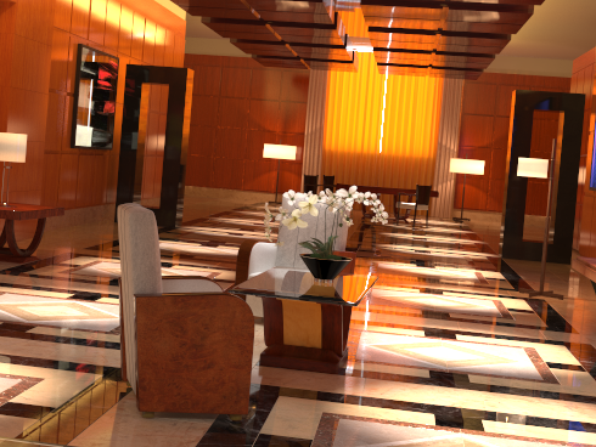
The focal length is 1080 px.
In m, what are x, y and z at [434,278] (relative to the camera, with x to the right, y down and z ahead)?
(1.54, 0.62, 12.44)

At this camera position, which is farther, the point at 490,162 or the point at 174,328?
the point at 490,162

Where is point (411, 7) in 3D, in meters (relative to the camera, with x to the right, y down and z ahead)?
(1.45, -2.78, 13.90)

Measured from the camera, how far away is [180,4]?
1505cm

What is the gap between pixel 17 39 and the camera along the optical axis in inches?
469

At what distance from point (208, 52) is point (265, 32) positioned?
10.6 metres

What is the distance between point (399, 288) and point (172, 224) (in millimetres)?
6305

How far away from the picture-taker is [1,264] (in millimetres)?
10234

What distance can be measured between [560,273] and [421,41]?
5.04 meters

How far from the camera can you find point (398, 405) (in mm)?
5790

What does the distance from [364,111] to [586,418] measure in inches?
872

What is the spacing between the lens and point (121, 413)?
5.04m

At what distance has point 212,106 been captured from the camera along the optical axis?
28.2 metres

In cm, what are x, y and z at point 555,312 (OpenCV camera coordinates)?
(238, 82, 1031)

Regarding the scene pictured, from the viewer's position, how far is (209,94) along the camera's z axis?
28183 mm

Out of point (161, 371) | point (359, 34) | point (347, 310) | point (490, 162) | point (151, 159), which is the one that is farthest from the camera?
point (490, 162)

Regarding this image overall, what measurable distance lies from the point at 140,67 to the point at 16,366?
11281 millimetres

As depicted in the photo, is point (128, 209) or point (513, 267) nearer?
point (128, 209)

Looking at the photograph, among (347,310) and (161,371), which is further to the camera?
(347,310)

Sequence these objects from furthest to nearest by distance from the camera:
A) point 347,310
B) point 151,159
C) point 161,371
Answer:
point 151,159
point 347,310
point 161,371

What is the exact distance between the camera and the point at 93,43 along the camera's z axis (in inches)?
606

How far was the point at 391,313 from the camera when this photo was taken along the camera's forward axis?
9.23m

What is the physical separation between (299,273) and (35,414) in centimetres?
266
